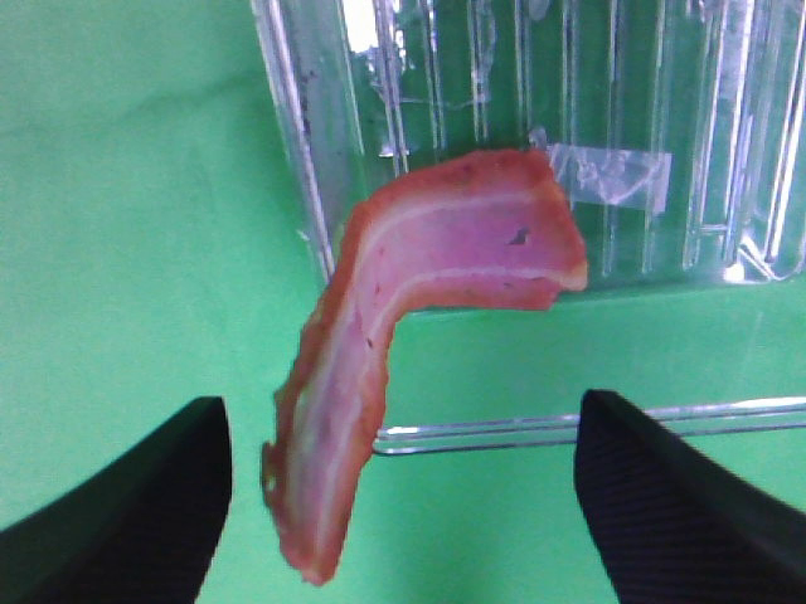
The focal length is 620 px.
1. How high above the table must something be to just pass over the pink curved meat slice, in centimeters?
Approx. 9.6 cm
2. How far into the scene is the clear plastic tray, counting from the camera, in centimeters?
Approx. 16.0 cm
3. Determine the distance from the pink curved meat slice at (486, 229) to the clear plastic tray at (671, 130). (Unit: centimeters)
Approx. 5.3 cm
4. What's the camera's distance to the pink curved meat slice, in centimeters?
Approx. 16.9 cm
